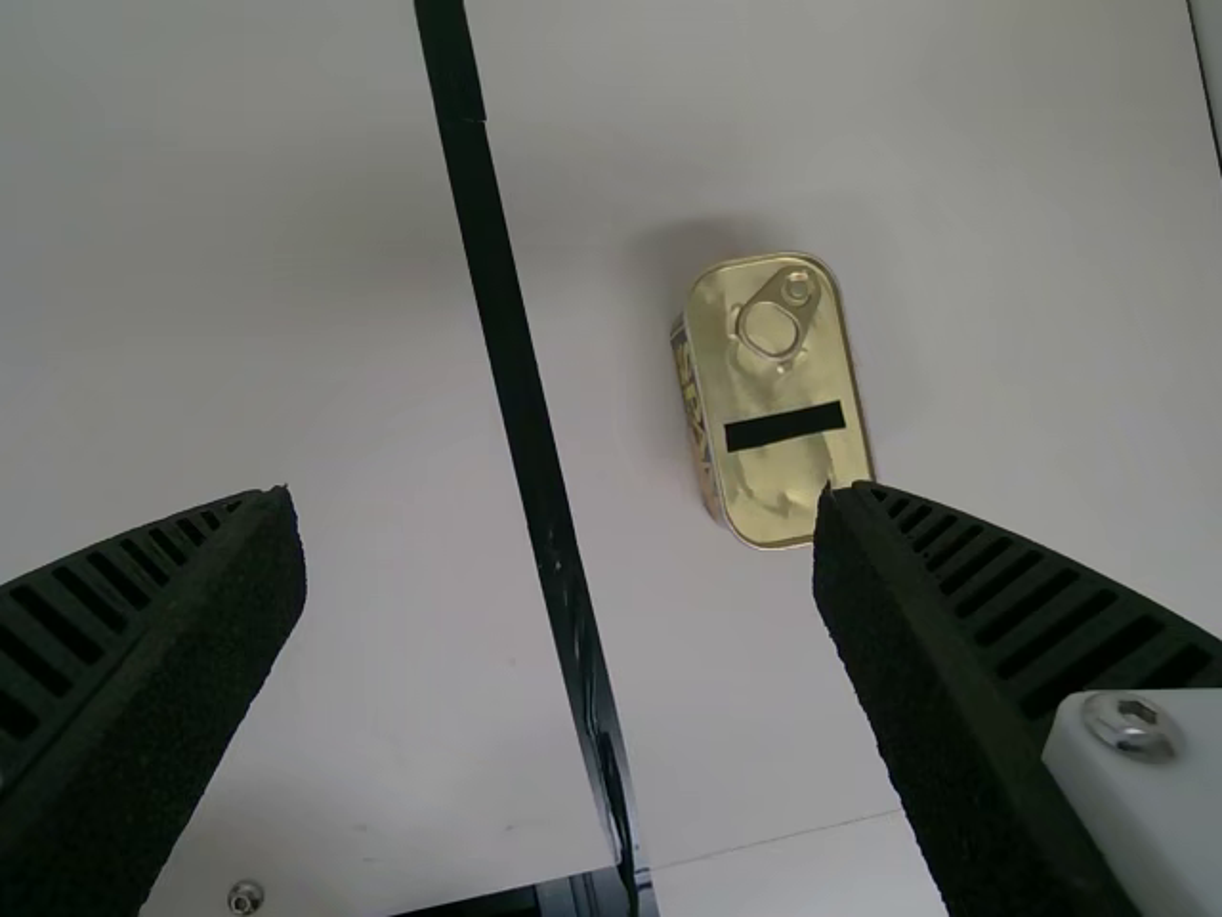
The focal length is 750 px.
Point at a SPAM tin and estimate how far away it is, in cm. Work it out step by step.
Location: (783, 400)
Endpoints: (744, 259), (800, 546)
Apparent size = sqrt((800 - 744)^2 + (546 - 259)^2) = 292 px
Physical size ≈ 10.1 cm
Depth = focal length * physical size / apparent size = 750 * 10.1 / 292 = 25.9 cm
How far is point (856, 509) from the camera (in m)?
0.11
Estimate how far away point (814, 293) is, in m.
0.26
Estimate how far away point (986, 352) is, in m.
0.31
